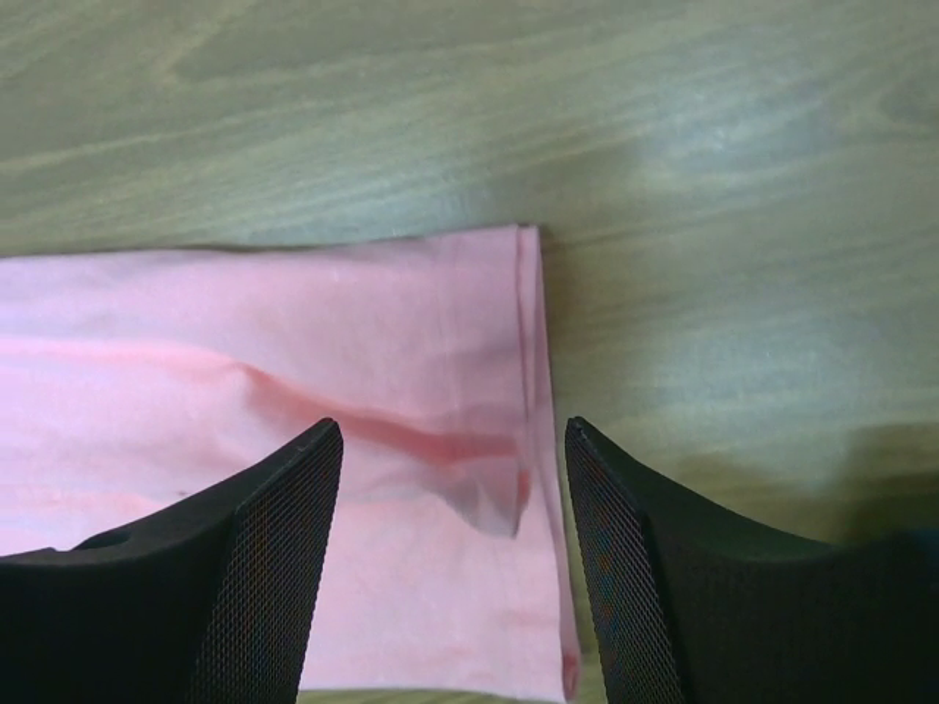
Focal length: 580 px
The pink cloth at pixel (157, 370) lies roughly 15.2cm from the fingertips.
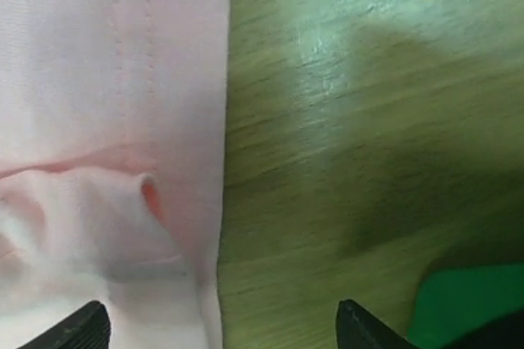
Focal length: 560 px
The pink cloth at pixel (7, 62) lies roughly 7.9cm from the fingertips.
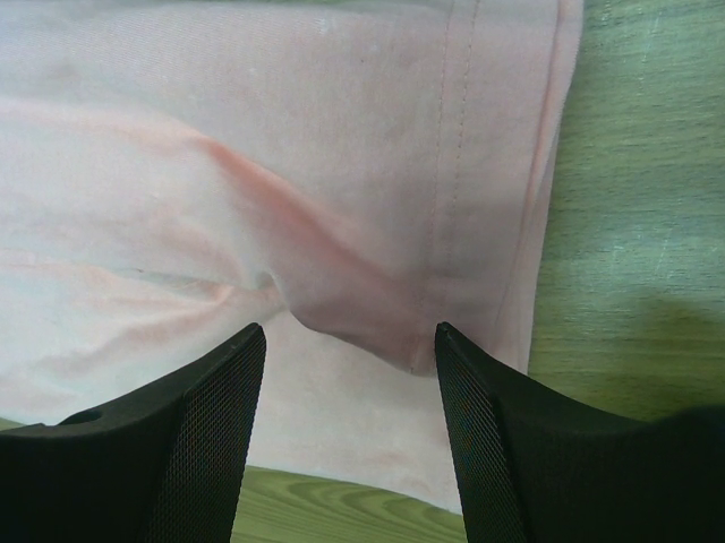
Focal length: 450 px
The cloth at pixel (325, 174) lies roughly 5.2cm from the fingertips.
